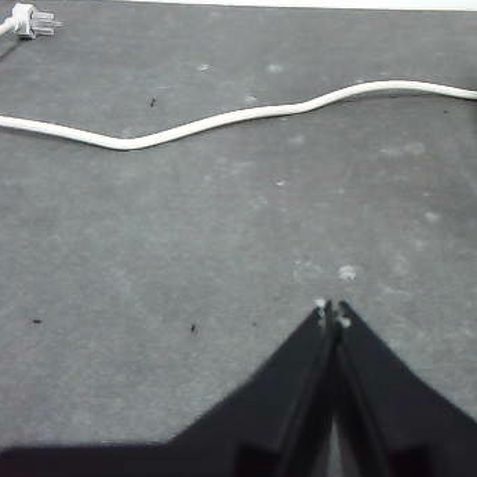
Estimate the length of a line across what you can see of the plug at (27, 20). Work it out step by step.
Real span ≈ 3.9 cm
Endpoints: (13, 20), (54, 20)
Apparent span = 54 - 13 = 41 px
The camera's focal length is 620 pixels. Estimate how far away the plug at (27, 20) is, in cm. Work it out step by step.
Distance from the camera = focal length * real span / apparent span = 620 * 3.9 / 41 = 59.0 cm
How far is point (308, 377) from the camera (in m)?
0.097
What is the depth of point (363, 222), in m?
0.366
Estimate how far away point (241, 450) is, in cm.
5.8
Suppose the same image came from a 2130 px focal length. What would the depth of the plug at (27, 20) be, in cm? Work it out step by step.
Distance from the camera = focal length * real span / apparent span = 2130 * 3.9 / 41 = 202.6 cm
